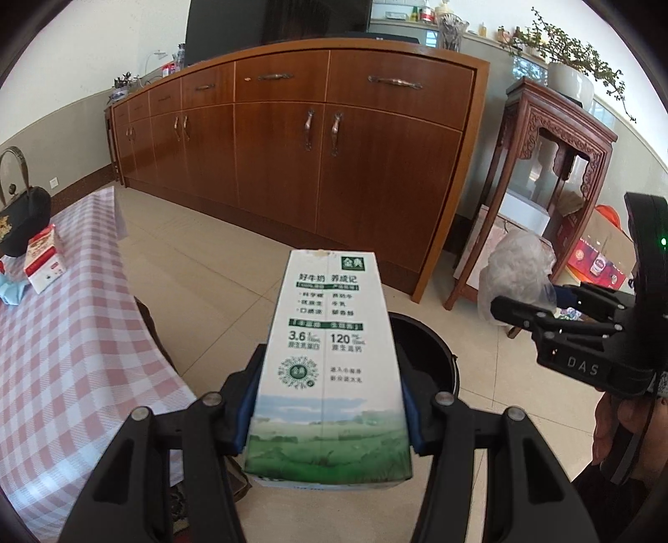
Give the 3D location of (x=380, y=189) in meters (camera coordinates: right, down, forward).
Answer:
(0.152, -0.268, 0.674)

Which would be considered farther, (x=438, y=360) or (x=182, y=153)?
(x=182, y=153)

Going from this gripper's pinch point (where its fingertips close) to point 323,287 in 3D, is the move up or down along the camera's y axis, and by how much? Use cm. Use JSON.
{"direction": "up", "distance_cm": 3.3}

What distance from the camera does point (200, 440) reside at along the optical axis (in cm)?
5.3

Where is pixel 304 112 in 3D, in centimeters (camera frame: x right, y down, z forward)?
(-6.4, -50.7, 63.0)

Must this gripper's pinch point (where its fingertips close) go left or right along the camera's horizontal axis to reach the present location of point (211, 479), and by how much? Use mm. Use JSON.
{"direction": "left", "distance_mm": 26}

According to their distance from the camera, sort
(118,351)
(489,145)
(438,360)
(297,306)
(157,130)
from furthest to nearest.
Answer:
(157,130), (489,145), (438,360), (118,351), (297,306)

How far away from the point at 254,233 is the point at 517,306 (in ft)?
3.419

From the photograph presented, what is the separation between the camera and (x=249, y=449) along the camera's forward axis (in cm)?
6.4

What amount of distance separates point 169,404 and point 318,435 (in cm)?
9.7

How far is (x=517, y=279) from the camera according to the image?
149mm

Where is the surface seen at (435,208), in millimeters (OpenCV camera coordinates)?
(295, -207, 625)

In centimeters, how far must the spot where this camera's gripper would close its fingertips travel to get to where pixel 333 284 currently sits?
3.6

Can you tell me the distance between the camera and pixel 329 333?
10.0 cm

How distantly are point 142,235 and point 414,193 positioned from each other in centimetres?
121.8

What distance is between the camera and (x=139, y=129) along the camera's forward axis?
104.3 cm

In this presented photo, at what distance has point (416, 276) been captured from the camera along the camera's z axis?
78.6 centimetres

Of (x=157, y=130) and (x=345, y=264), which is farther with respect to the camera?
(x=157, y=130)

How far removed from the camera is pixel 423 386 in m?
0.081

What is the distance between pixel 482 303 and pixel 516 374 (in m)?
0.715

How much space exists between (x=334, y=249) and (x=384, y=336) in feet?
2.639

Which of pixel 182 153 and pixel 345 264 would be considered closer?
pixel 345 264

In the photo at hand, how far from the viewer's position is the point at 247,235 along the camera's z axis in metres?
1.044

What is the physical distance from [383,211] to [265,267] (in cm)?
45.2

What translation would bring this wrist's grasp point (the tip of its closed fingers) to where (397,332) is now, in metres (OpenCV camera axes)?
(0.135, 0.057, 0.340)

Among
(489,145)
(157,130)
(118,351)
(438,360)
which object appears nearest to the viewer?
(118,351)

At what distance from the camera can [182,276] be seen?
830mm
